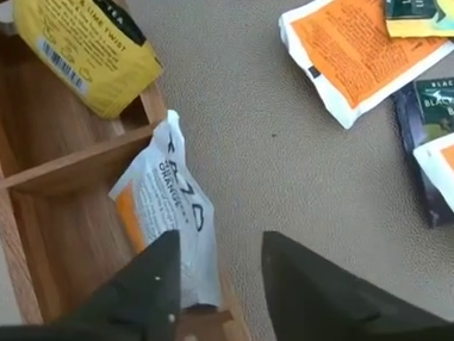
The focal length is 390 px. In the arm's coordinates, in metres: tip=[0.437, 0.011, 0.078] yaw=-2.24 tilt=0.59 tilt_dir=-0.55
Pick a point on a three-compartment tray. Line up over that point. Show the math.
Three-compartment tray: at (19, 161)
Where the gripper would land: (222, 256)
Error right in the image ≈ -0.093 m
Error up in the image ≈ 0.042 m
Image right, in the arm's axes = (cos(yaw), sin(yaw)) = (cos(-2.24), sin(-2.24)) = (-0.620, -0.784)
Image up, in the arm's axes = (-sin(yaw), cos(yaw)) = (0.784, -0.620)
Move = error right * image right + error up * image up = -0.093 * (-0.620, -0.784) + 0.042 * (0.784, -0.620) = (0.091, 0.047) m
Goal = tip + move = (0.437, 0.011) + (0.091, 0.047) = (0.528, 0.058) m
Distance to move = sqrt(0.091^2 + 0.047^2) = 0.102 m
Lined up to begin with (within 0.02 m)? 0.102 >= 0.02, so no
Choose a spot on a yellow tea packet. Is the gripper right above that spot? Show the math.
Yellow tea packet: at (82, 38)
Where the gripper would land: (222, 256)
Error right in the image ≈ -0.053 m
Error up in the image ≈ 0.080 m
Image right, in the arm's axes = (cos(yaw), sin(yaw)) = (cos(-2.24), sin(-2.24)) = (-0.620, -0.784)
Image up, in the arm's axes = (-sin(yaw), cos(yaw)) = (0.784, -0.620)
Move = error right * image right + error up * image up = -0.053 * (-0.620, -0.784) + 0.080 * (0.784, -0.620) = (0.096, -0.008) m
Goal = tip + move = (0.437, 0.011) + (0.096, -0.008) = (0.533, 0.003) m
Distance to move = sqrt(0.096^2 + (-0.008)^2) = 0.096 m
Lined up (within 0.02 m)? 0.096 >= 0.02, so no
